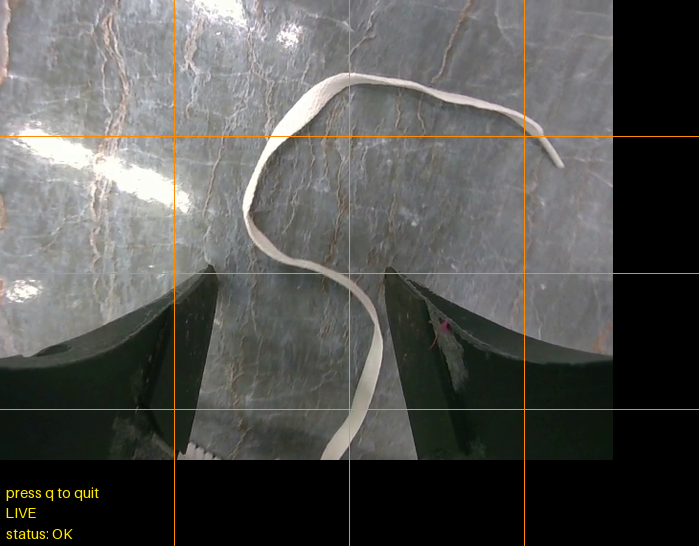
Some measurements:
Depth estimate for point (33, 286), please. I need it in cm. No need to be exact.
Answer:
15 centimetres.
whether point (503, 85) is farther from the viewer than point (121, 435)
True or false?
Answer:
True.
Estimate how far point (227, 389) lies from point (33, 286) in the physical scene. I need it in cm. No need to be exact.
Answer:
9 centimetres.
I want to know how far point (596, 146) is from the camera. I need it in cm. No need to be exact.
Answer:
16 centimetres.
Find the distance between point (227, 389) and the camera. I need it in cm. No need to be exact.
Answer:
17 centimetres.
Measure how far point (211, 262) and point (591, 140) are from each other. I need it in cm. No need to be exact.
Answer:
17 centimetres.
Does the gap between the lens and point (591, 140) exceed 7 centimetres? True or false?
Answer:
True.
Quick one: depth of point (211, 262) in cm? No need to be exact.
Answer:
15 centimetres.
